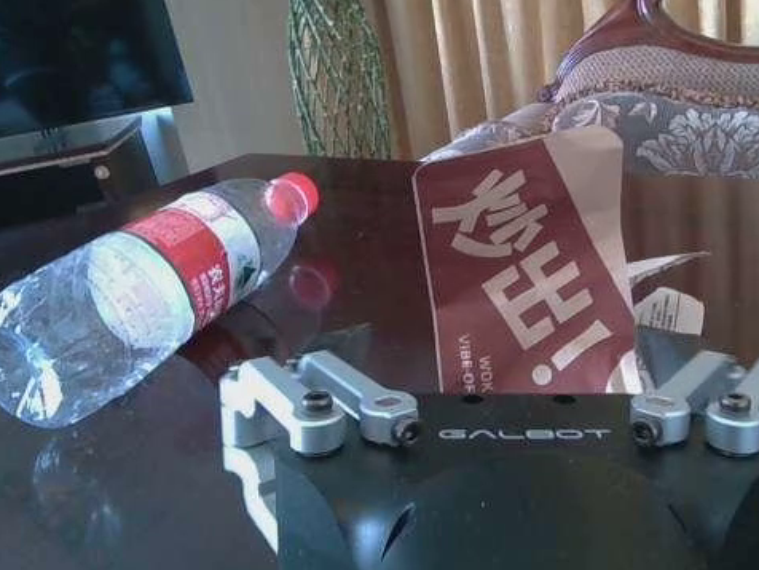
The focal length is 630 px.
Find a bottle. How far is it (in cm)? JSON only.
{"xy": [129, 289], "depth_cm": 27.2}
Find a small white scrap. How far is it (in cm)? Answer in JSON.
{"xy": [672, 312], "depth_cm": 27.1}
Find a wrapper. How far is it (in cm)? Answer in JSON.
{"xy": [528, 273], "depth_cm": 21.2}
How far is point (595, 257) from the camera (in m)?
0.21
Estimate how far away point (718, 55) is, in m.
1.50
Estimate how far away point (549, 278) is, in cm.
21.2
